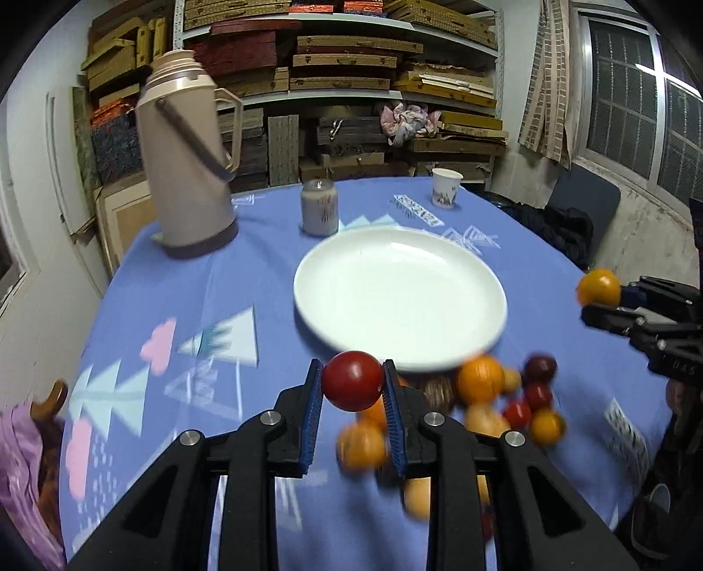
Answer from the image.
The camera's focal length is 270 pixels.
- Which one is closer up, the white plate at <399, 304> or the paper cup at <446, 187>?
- Going with the white plate.
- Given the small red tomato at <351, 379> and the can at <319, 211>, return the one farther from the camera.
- That would be the can.
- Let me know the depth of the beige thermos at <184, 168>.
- It's about 32.8 cm away.
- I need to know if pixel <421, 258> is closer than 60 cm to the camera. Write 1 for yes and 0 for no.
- 1
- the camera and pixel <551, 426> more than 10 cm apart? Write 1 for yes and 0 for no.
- 1
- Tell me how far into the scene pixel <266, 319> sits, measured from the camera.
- Its depth is about 30.9 cm.
